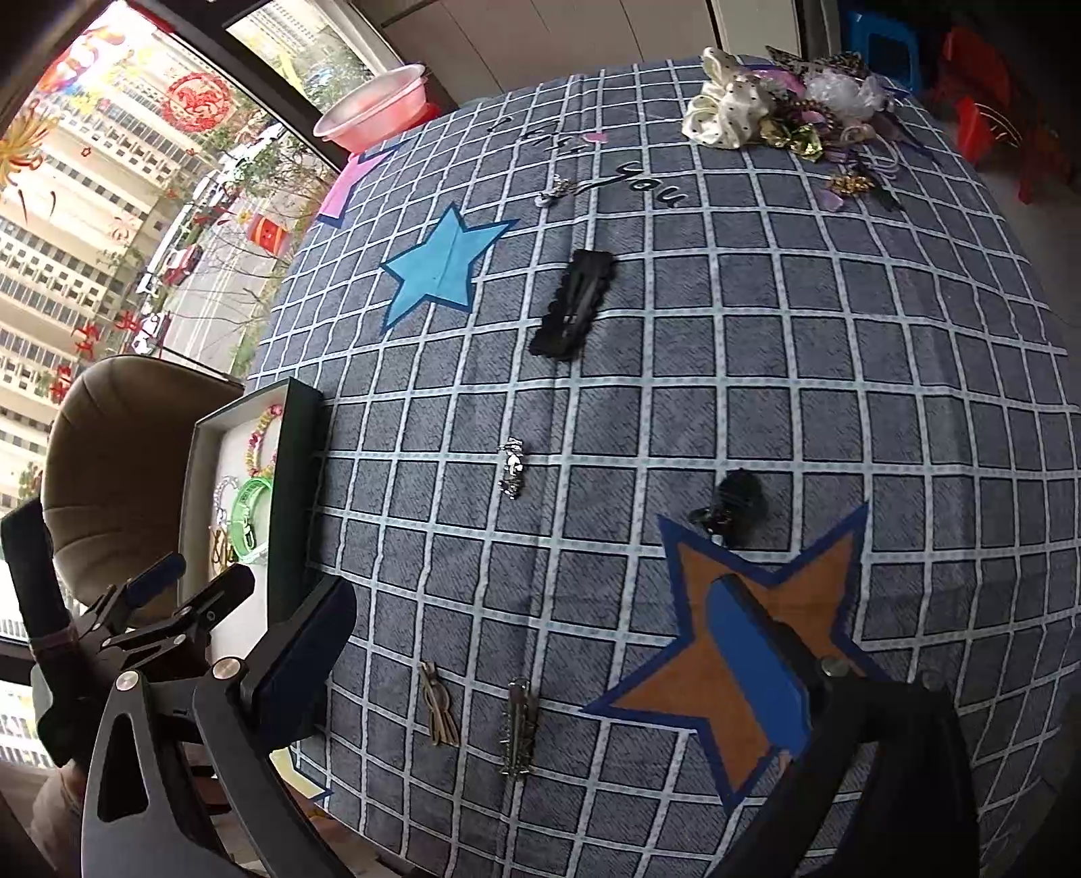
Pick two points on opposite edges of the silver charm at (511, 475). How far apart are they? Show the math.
Real size ≈ 3.5 cm
Edges: (511, 499), (512, 436)
Size in pixels = √((512 − 511)² + (499 − 436)²) = 63 px
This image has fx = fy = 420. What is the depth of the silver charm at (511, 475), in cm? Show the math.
Distance = focal length × real size / size in pixels = 420 × 3.5 / 63 = 23.3 cm
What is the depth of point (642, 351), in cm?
21.4
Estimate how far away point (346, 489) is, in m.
0.279
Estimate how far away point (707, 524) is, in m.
0.180
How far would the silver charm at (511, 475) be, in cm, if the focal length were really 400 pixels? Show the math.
Distance = focal length × real size / size in pixels = 400 × 3.5 / 63 = 22.2 cm
